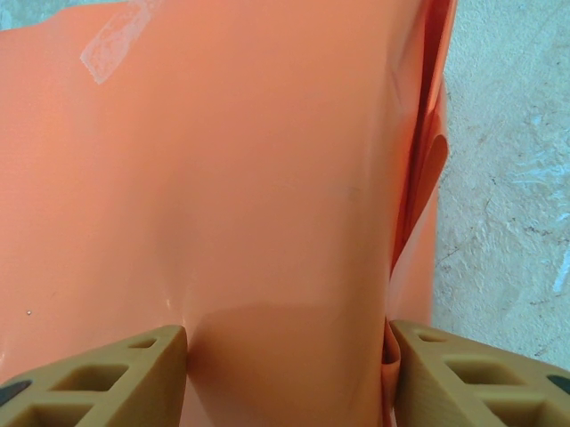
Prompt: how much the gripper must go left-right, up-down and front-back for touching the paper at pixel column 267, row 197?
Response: 0.00 m to the left, then 0.04 m up, then 0.01 m forward.

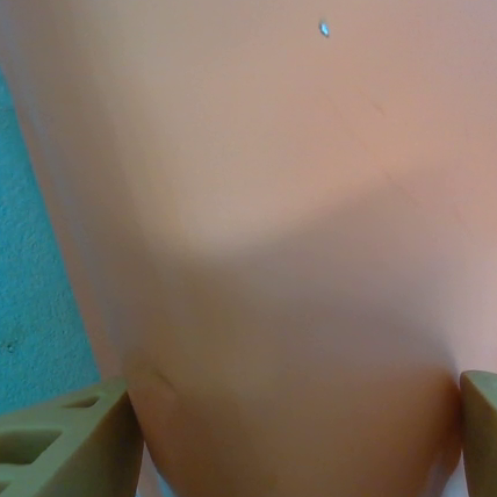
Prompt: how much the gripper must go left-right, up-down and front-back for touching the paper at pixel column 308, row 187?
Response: 0.00 m to the right, then 0.05 m up, then 0.00 m forward.

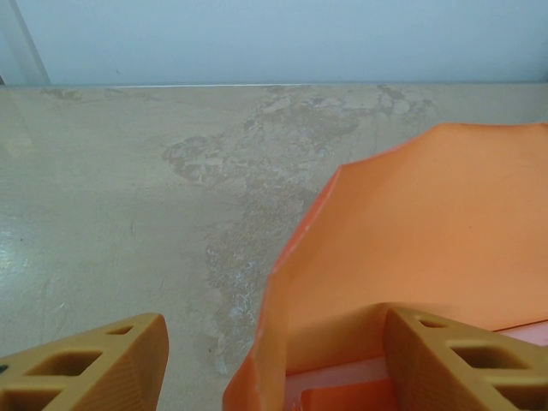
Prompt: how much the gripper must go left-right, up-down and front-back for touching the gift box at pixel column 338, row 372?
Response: 0.02 m to the right, then 0.01 m down, then 0.01 m back.

